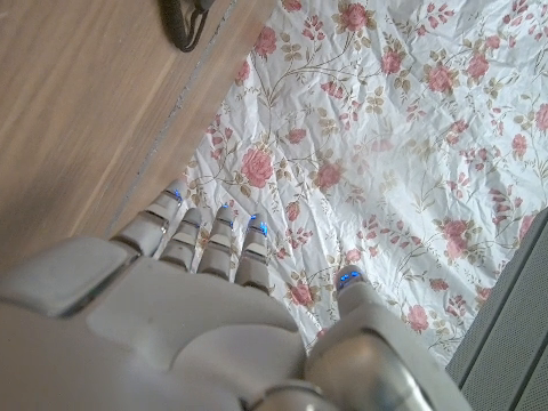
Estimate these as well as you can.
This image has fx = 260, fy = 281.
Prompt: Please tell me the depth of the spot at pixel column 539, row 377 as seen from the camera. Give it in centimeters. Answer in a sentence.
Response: Measured from the camera, the spot at pixel column 539, row 377 is 116.5 centimeters away.

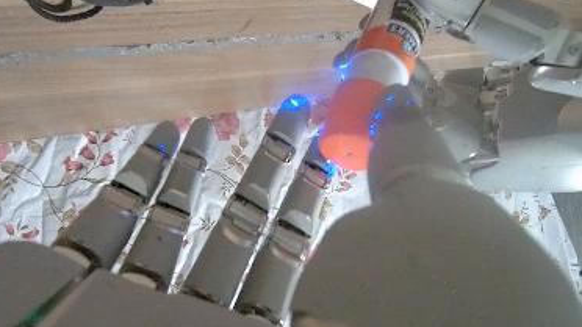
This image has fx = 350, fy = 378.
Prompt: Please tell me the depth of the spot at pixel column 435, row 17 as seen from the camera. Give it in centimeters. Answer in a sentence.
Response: Measured from the camera, the spot at pixel column 435, row 17 is 18.7 centimeters away.

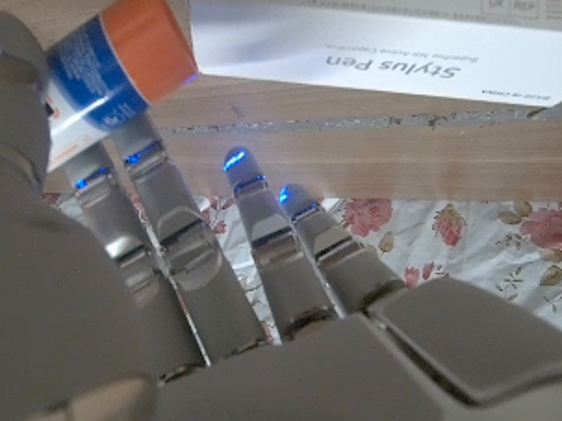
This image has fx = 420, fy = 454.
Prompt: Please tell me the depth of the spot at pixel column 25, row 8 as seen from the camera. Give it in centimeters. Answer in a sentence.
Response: Measured from the camera, the spot at pixel column 25, row 8 is 20.0 centimeters away.

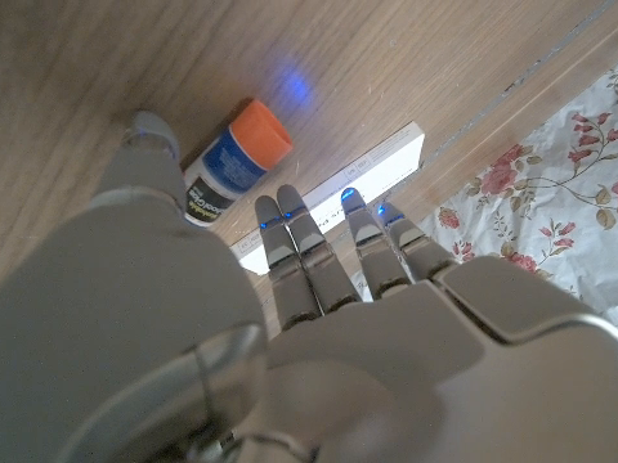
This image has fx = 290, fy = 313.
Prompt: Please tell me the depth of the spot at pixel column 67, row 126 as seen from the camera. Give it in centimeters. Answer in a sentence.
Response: Measured from the camera, the spot at pixel column 67, row 126 is 11.6 centimeters away.

